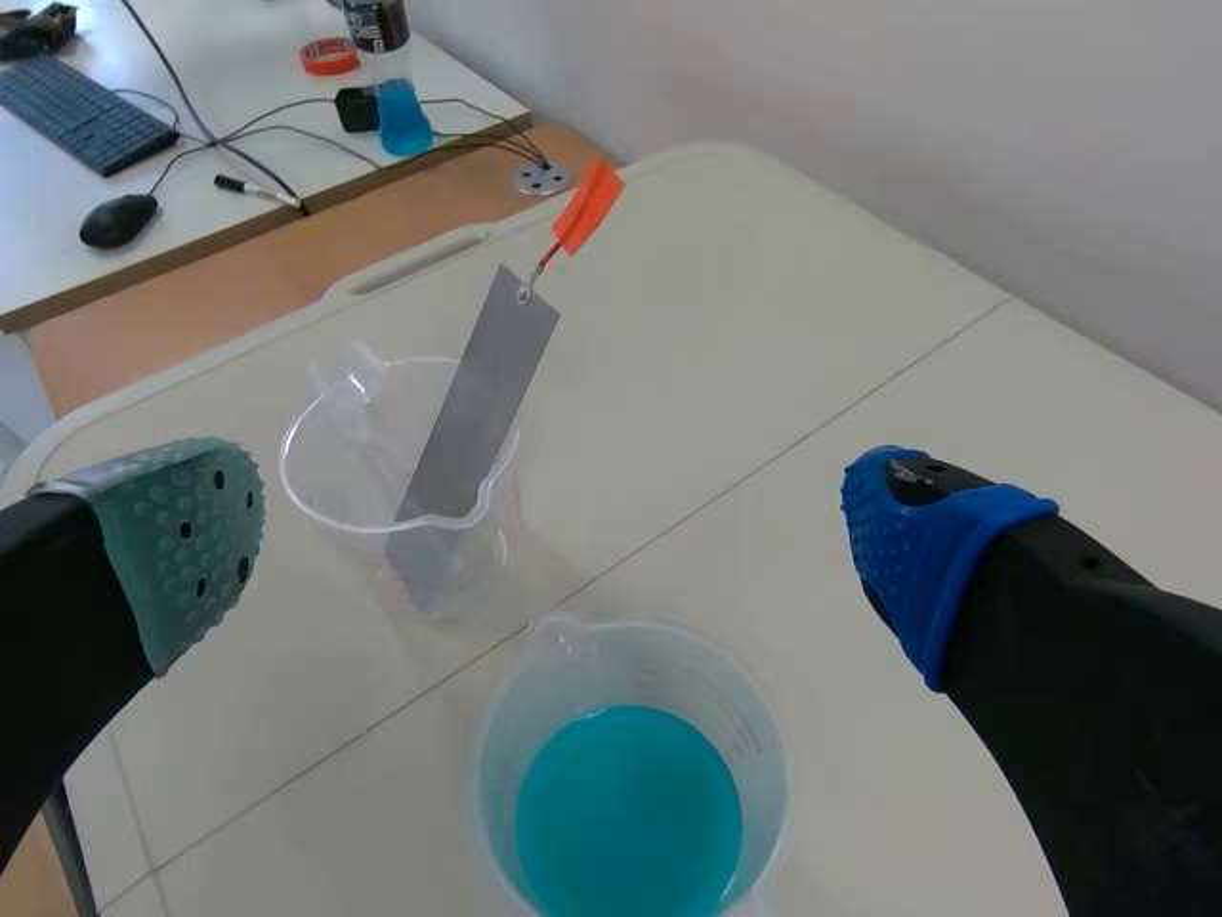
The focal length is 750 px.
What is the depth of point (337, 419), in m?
0.321
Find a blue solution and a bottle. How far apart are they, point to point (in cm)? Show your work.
Blue solution: at (631, 816), depth ≈ 26.9 cm
Bottle: at (379, 29), depth ≈ 87.1 cm
Difference in the image plane ≈ 69.5 cm
Depth difference = 87.1 - 26.9 = 60.2 cm
Distance = √(difference in the image plane² + depth difference²) = √(69.5² + 60.2²) = 91.9 cm
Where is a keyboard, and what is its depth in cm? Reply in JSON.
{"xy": [90, 123], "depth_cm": 103.7}
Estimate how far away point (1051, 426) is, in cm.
40.9
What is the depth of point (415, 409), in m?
0.337
